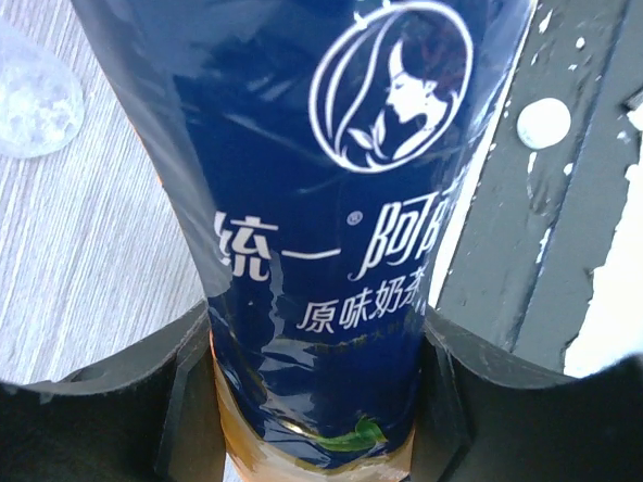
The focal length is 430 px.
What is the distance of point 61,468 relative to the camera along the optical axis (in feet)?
0.17

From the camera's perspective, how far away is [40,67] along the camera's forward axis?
256mm

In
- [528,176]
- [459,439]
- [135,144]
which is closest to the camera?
[459,439]

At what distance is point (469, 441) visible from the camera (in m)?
0.07

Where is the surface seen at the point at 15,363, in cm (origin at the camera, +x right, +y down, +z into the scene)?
(-18.9, 7.6, 26.3)

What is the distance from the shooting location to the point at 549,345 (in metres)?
0.29

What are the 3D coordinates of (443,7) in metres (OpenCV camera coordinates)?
(0.014, -0.026, 0.047)

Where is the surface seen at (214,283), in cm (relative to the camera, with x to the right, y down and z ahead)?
(-1.9, 0.7, 7.5)

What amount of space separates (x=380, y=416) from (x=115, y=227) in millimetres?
227

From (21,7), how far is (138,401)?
293 millimetres

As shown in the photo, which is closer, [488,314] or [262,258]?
[262,258]

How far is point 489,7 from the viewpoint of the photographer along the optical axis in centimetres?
4.8

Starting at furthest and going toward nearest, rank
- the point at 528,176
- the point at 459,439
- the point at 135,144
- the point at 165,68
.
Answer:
the point at 528,176, the point at 135,144, the point at 459,439, the point at 165,68

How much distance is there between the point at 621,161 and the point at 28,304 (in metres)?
0.40

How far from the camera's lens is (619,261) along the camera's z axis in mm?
293

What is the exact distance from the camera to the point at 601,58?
288 mm

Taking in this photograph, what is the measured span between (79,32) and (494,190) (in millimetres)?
282

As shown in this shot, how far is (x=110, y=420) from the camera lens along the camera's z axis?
60 mm

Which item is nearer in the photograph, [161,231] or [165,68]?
[165,68]

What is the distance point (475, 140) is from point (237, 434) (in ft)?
0.29

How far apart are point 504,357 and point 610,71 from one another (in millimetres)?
295

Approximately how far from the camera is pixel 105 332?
0.27 m

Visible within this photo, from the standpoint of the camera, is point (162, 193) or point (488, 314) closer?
point (162, 193)
